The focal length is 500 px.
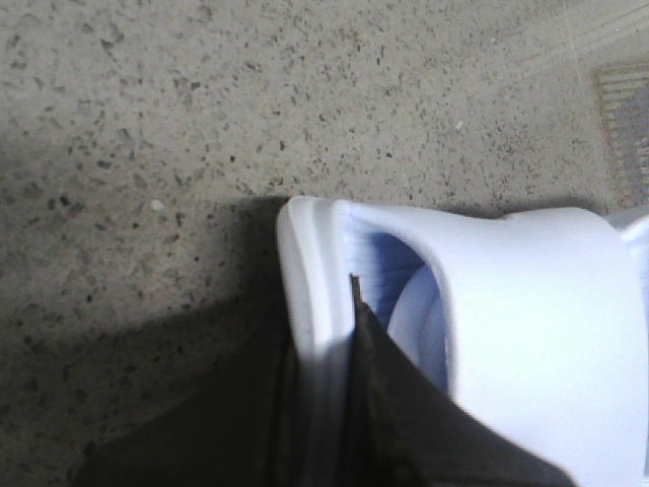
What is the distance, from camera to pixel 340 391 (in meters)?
0.105

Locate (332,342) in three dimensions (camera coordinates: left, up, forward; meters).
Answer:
(-0.001, -0.026, 0.105)

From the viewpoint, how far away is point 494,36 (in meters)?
0.264

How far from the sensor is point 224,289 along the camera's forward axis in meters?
0.131

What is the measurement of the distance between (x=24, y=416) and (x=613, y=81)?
1.399 ft

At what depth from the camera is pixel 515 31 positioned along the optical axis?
28.4 centimetres

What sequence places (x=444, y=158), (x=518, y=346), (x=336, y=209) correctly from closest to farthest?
(x=336, y=209)
(x=518, y=346)
(x=444, y=158)

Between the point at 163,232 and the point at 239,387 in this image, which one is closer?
the point at 239,387

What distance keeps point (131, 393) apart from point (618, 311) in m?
0.160

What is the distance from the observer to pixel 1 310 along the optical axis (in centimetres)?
9.8

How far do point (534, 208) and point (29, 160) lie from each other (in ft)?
0.742

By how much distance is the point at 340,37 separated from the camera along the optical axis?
0.182 metres

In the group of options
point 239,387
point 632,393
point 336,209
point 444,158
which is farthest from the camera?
point 444,158

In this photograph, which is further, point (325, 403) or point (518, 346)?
point (518, 346)

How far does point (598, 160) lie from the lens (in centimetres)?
33.0

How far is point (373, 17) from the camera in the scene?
7.79 inches

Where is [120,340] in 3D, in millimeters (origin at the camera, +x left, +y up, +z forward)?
(46, -26, 111)

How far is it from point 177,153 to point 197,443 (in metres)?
0.085

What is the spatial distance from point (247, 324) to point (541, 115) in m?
0.226

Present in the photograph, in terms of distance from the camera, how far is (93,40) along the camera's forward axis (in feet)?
0.397

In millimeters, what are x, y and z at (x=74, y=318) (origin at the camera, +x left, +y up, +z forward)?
(53, -21, 106)

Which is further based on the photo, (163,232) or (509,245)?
(509,245)

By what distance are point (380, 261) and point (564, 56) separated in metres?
0.252
